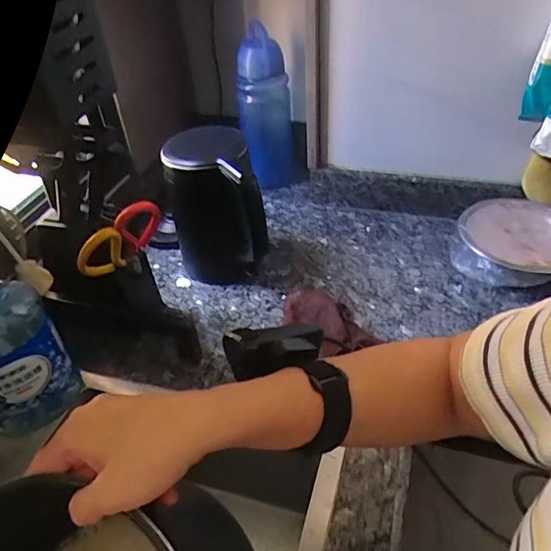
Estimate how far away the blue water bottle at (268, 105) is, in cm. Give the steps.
Edge pixels: (258, 20), (270, 189)
Real size: about 33.7 cm
Size in pixels = sqrt((270 - 258)^2 + (189 - 20)^2) = 169 px
Focal length: about 480 px
Distance from the camera = focal length * real size / size in pixels = 480 * 33.7 / 169 = 95.7 cm
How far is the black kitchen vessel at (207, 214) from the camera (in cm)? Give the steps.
Edge pixels: (198, 126), (235, 284)
Real size: about 25.4 cm
Size in pixels = sqrt((235 - 198)^2 + (284 - 126)^2) = 162 px
Distance from the camera = focal length * real size / size in pixels = 480 * 25.4 / 162 = 75.3 cm
